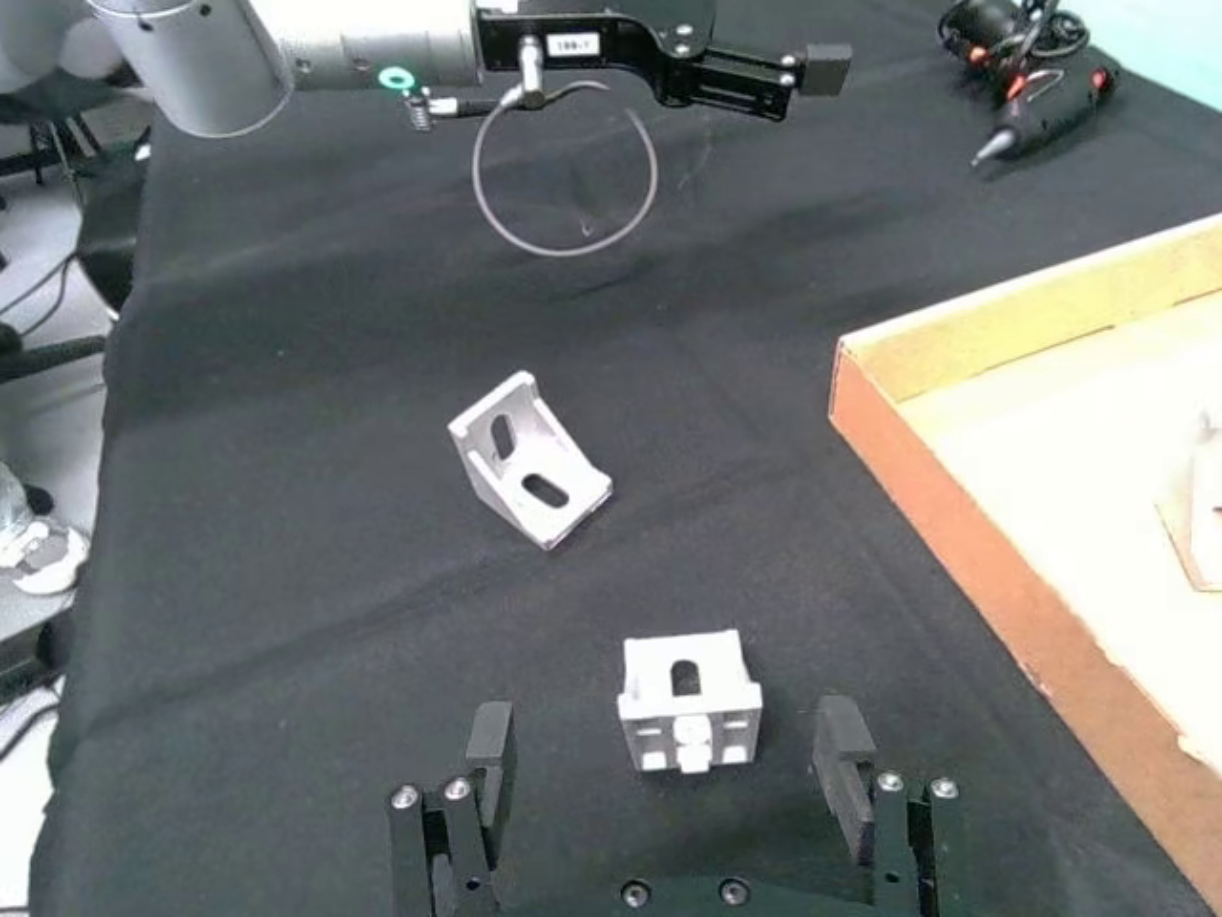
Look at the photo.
The depth of the angle iron seen at 690,702 is eighteen centimetres.
The real-world width of the angle iron seen at 690,702 is close to four centimetres.
